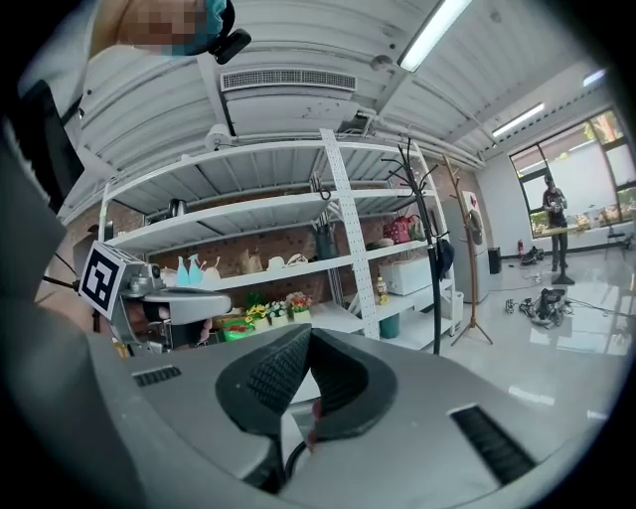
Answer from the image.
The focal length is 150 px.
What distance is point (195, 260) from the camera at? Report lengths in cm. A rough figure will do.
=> roughly 83 centimetres
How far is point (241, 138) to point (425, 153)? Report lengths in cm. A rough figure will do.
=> roughly 286 centimetres
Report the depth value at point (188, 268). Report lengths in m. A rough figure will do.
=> roughly 1.24 metres
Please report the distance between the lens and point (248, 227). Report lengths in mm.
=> roughly 1249 millimetres
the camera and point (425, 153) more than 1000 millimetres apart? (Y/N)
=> Y
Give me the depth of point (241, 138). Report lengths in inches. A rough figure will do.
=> roughly 50 inches
